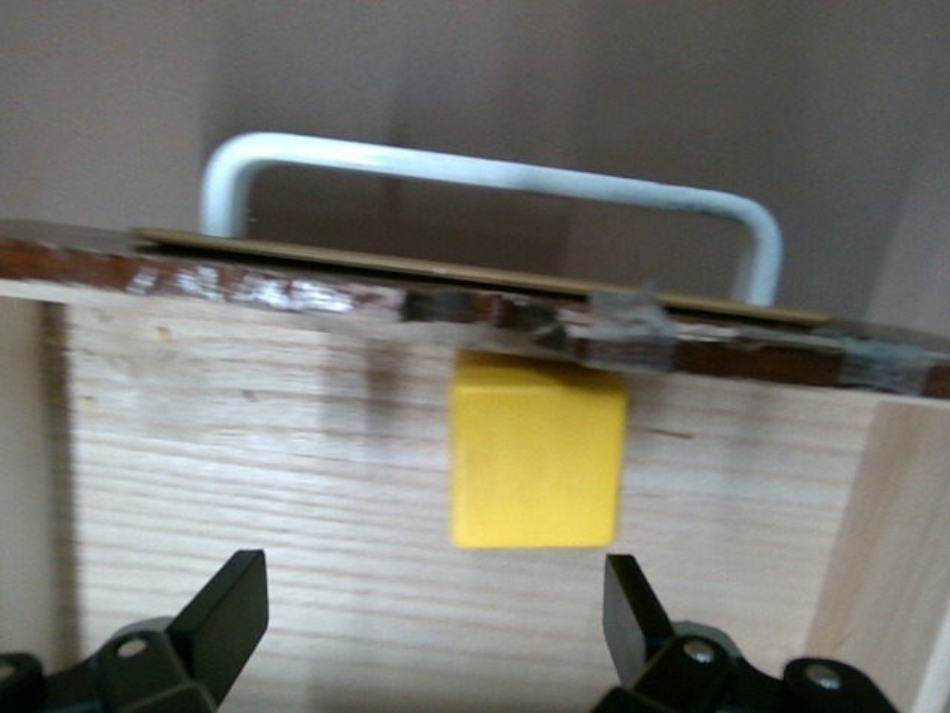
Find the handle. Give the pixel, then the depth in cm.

x=492, y=173, 15.9 centimeters

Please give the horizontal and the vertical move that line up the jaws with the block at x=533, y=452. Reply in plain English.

2.7 centimeters right and 3.3 centimeters up, roughly.

